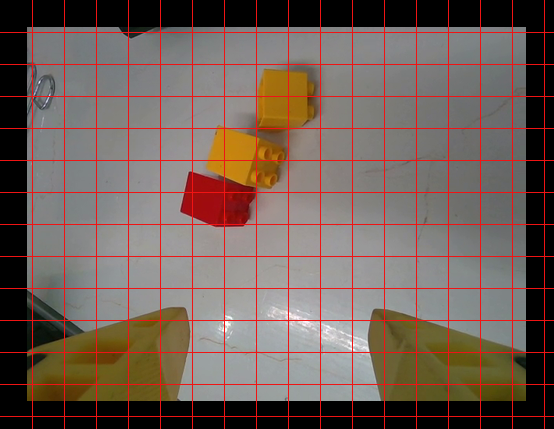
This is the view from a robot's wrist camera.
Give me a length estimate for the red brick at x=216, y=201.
5.0 centimetres

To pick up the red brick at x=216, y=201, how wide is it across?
3.2 centimetres

